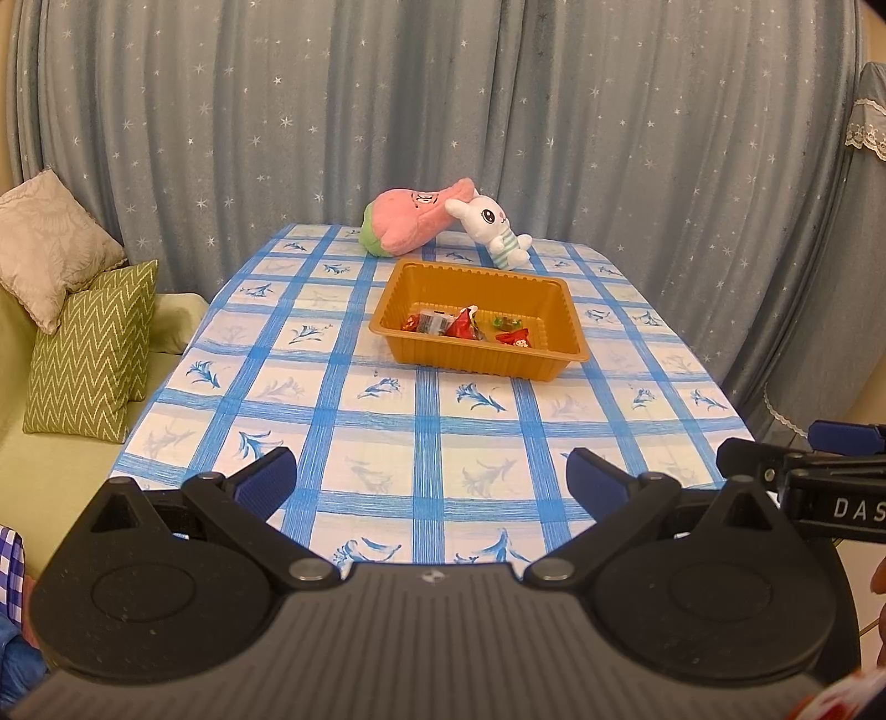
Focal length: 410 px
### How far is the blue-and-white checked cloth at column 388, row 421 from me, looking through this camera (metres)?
0.453 metres

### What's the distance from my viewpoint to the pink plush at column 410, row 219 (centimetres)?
75.7 centimetres

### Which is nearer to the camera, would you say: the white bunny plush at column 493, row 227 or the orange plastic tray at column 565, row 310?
the orange plastic tray

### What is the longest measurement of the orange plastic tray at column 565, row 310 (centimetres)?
27.4 centimetres

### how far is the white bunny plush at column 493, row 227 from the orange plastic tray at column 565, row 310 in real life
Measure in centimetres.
26.3 centimetres

